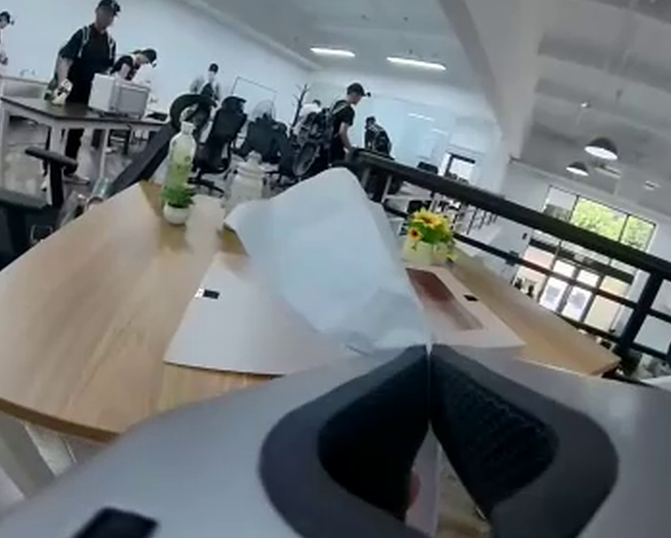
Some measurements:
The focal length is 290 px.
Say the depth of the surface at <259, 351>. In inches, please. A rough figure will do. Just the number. 16
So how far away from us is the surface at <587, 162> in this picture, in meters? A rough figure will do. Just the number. 4.17
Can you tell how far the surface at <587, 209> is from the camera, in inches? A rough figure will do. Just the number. 171
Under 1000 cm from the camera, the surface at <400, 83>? Yes.
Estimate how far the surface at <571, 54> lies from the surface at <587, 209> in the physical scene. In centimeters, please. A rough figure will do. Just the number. 320
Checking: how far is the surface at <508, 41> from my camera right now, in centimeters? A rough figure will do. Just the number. 200
